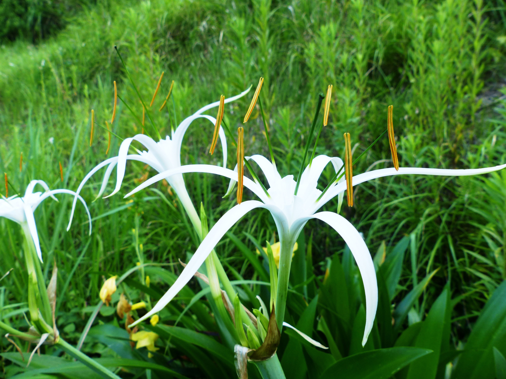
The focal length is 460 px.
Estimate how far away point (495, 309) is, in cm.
33.9
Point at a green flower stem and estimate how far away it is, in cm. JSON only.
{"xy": [284, 277], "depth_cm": 22.2}
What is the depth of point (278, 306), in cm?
22.6
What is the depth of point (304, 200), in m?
0.220
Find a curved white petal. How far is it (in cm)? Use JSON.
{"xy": [201, 170], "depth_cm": 21.5}
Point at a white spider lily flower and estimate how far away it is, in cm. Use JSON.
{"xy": [159, 160], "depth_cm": 27.5}
